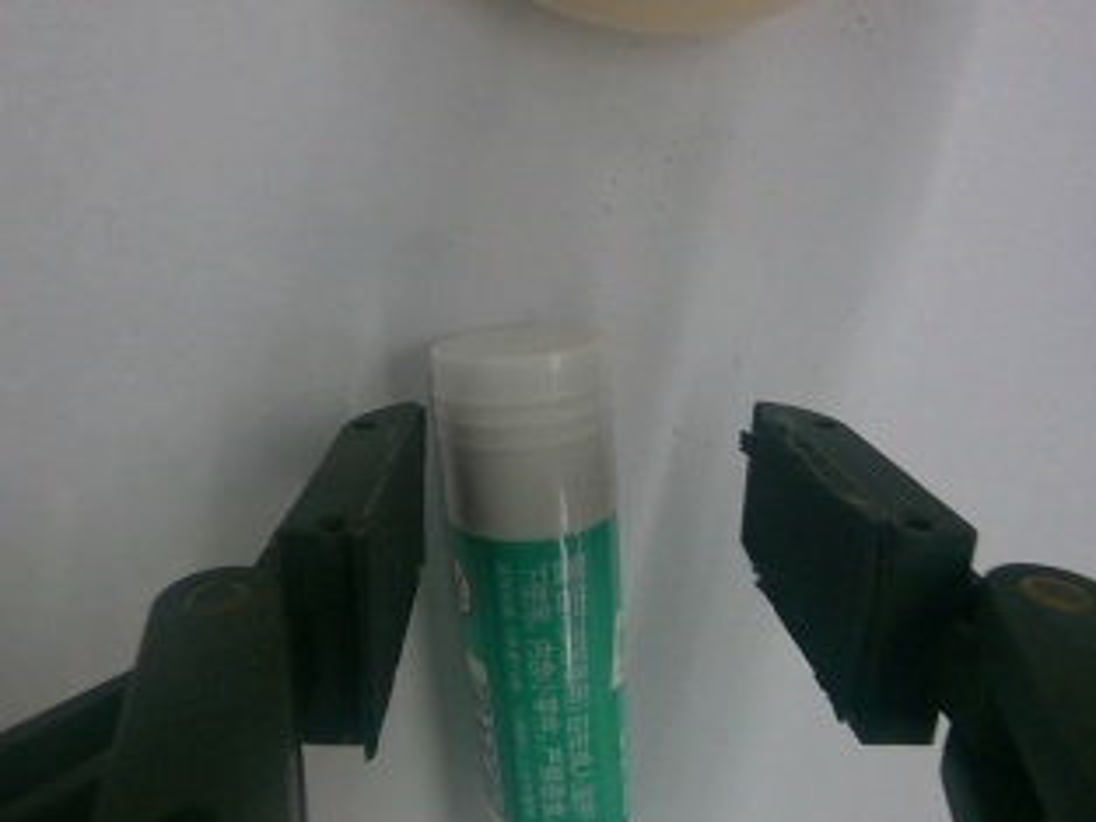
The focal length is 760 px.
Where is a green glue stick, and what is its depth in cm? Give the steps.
Pixel: (530, 578)
Endpoints: (457, 590), (617, 577)
Apparent size = √((617 - 457)² + (590 - 577)²) = 161 px
True size ≈ 2.4 cm
Depth = focal length × true size / apparent size = 760 × 2.4 / 161 = 11.3 cm
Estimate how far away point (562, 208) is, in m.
0.121
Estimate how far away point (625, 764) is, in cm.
12.2
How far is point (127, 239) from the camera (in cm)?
9.9
